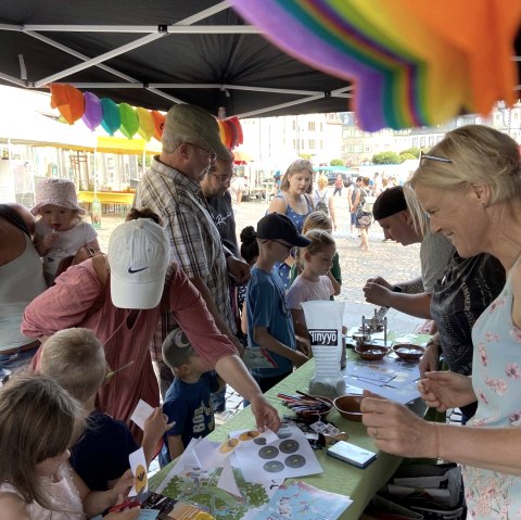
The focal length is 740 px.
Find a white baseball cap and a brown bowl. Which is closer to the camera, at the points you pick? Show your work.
White baseball cap: pixel (138, 264), depth ≈ 210.4 cm
Brown bowl: pixel (316, 413), depth ≈ 232.5 cm
Comparison: 210.4 < 232.5
Closer: white baseball cap
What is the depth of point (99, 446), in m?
1.995
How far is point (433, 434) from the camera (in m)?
1.633
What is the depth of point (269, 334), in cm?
297.7
